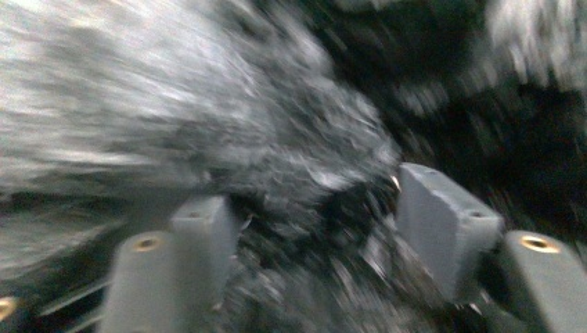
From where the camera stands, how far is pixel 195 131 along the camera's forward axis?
8.5cm

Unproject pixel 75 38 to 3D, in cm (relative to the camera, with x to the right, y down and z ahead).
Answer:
(-5.4, -3.2, 7.4)

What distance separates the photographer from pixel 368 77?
0.410 feet

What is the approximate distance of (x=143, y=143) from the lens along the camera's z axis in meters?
0.08

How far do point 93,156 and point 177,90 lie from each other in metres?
0.03

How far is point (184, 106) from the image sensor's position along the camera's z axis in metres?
0.08

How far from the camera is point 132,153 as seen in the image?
0.08m

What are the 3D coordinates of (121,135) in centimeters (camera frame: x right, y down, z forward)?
(-4.6, -0.8, 8.0)

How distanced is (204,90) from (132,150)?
2.5 centimetres

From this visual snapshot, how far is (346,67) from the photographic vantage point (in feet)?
0.39

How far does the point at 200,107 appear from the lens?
0.08 m

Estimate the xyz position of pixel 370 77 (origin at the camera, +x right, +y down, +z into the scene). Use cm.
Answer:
(3.2, -3.7, 12.5)

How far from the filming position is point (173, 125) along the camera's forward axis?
3.24 inches

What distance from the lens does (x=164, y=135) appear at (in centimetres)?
8.3
